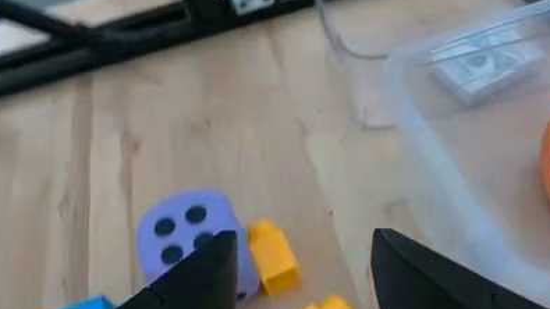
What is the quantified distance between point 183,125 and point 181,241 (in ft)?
0.682

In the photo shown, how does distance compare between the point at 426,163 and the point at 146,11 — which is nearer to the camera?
the point at 426,163

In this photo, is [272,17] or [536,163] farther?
[272,17]

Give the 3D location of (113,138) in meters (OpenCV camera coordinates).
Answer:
(-0.188, -0.018, 0.518)

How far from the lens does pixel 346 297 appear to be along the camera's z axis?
367 mm

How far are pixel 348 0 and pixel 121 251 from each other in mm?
420

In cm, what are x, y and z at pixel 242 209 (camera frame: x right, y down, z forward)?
(-3.1, 5.3, 43.3)

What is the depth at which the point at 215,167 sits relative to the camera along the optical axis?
0.468 metres

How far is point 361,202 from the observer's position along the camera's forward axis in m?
0.417

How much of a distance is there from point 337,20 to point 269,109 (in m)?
0.165

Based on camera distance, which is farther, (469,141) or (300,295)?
(469,141)

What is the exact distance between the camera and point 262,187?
1.456ft

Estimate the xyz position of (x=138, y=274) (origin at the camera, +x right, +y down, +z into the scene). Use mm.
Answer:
(-126, 111, 408)

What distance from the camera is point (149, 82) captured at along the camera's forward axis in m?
0.567

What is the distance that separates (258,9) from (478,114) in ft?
0.985

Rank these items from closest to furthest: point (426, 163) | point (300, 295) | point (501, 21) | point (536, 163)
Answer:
point (426, 163)
point (501, 21)
point (300, 295)
point (536, 163)

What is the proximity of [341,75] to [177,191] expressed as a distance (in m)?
0.224

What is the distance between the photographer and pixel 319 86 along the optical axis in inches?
20.23

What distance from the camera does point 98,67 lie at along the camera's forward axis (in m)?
0.597

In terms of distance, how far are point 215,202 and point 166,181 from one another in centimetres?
13.7

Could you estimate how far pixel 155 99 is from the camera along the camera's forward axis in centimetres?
54.6

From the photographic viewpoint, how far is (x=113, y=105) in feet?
1.814

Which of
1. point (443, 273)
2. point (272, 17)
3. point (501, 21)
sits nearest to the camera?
point (443, 273)
